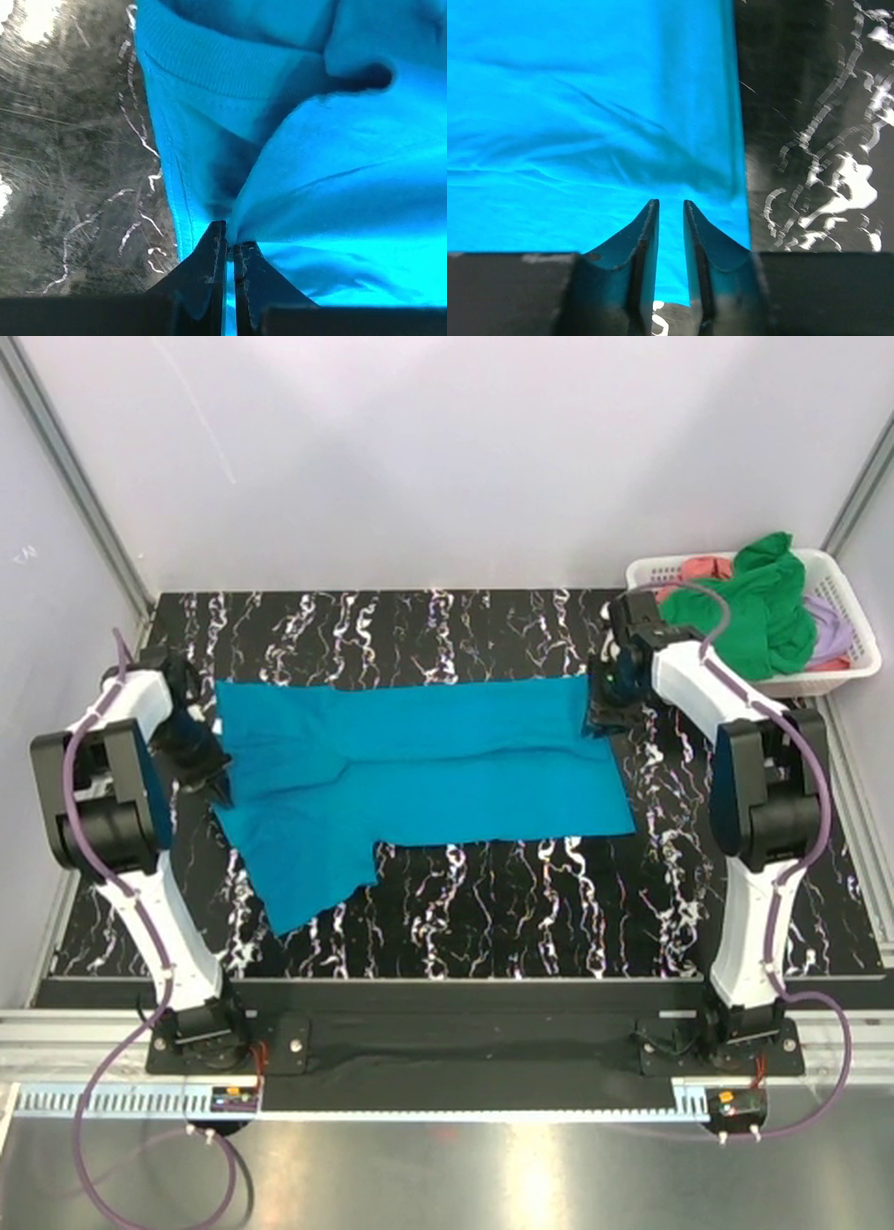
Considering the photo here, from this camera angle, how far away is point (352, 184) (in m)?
0.147

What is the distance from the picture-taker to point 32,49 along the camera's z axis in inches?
4.14

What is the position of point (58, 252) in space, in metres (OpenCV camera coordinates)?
(-0.074, 0.038, 0.174)

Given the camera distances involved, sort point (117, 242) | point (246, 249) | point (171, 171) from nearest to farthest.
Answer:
point (246, 249)
point (171, 171)
point (117, 242)

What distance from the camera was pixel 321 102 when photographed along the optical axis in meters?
0.115

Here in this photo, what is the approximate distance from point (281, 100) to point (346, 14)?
0.030 meters

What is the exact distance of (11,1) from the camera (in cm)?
9.6

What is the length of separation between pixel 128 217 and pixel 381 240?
10.9 cm

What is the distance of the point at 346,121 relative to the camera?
0.122 m

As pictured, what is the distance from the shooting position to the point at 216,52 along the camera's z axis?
10.7 cm

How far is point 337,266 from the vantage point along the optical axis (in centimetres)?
18.0

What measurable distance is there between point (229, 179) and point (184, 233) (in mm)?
32

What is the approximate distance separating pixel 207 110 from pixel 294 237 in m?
0.068

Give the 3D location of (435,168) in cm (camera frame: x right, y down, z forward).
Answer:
(8.2, 0.0, 14.6)

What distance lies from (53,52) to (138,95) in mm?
25

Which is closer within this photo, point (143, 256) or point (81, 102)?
point (81, 102)

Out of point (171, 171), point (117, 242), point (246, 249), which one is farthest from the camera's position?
point (117, 242)

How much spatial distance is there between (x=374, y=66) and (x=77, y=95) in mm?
87

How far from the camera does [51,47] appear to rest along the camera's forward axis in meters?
0.105

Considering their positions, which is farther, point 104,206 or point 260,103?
point 104,206

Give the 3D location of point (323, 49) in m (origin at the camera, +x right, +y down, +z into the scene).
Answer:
(0.029, -0.034, 0.110)

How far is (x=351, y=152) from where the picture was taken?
0.441 feet

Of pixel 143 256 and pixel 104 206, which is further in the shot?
pixel 143 256
